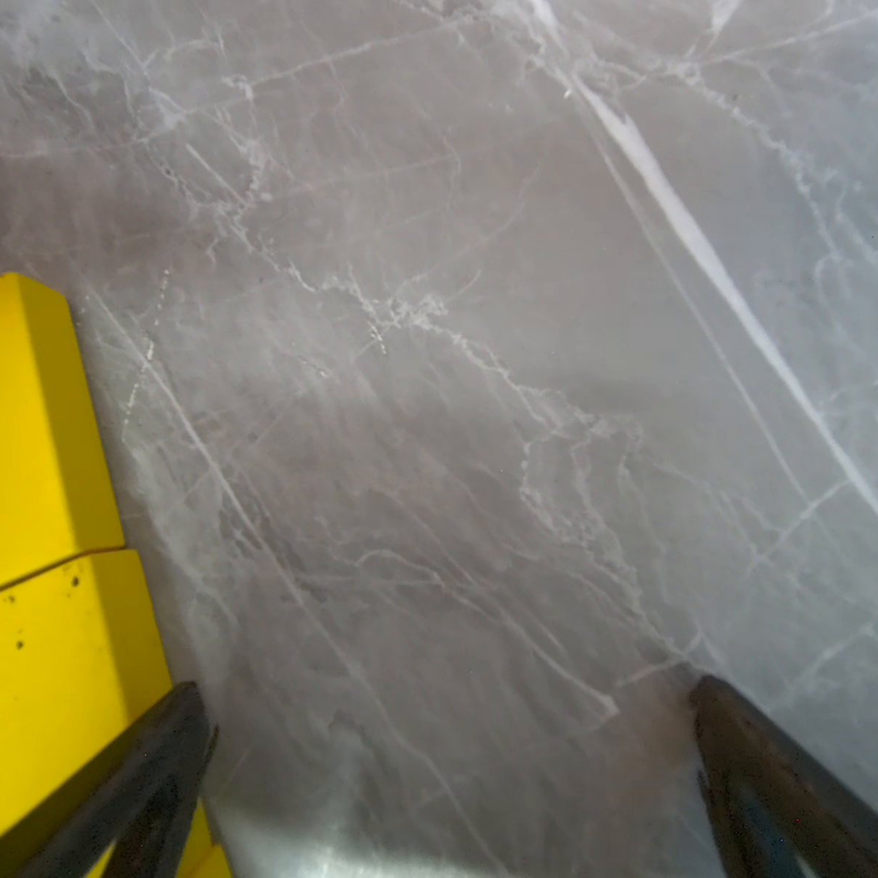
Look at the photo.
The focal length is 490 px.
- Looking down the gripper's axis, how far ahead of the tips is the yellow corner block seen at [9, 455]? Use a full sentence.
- The along-axis distance from the fingertips to the yellow corner block seen at [9, 455] works out to 27 millimetres.
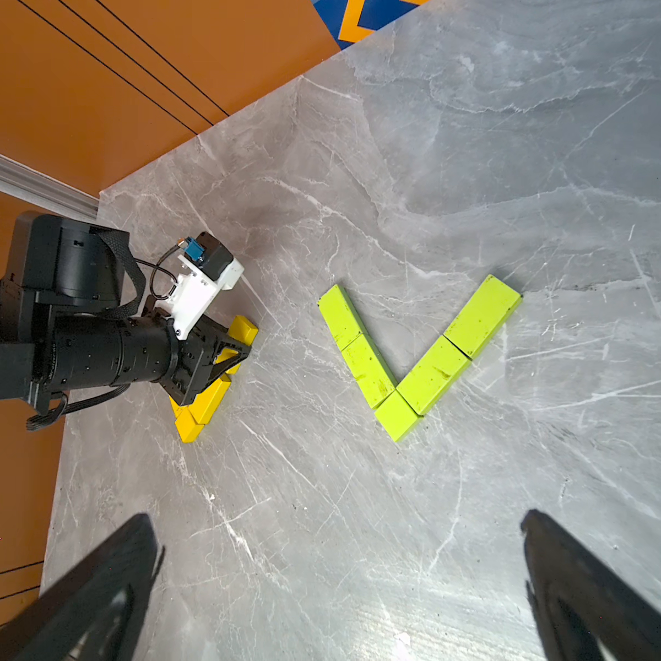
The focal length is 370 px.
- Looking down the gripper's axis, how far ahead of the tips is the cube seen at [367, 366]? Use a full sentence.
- The along-axis distance from the fingertips to the cube seen at [367, 366] works out to 233 millimetres.
